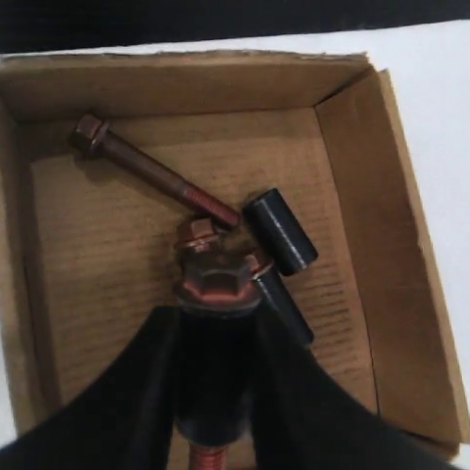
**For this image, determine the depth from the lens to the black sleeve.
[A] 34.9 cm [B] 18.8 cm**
B

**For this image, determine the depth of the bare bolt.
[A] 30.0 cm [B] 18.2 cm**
B

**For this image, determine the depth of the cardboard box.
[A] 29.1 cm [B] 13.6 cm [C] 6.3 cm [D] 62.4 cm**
B

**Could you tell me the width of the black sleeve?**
1.7 cm.

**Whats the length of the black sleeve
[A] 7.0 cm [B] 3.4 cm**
B

